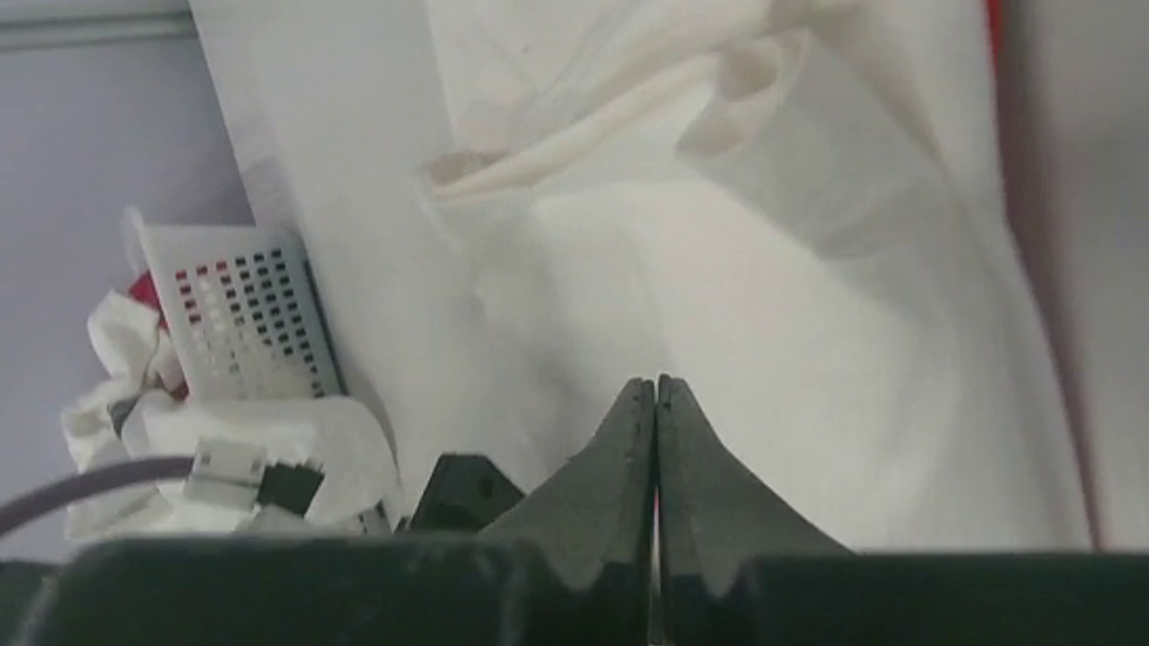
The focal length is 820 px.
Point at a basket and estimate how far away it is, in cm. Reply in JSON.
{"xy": [231, 286], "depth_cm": 59.1}
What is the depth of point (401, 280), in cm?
48.3
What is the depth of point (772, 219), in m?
0.215
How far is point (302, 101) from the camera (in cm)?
53.9
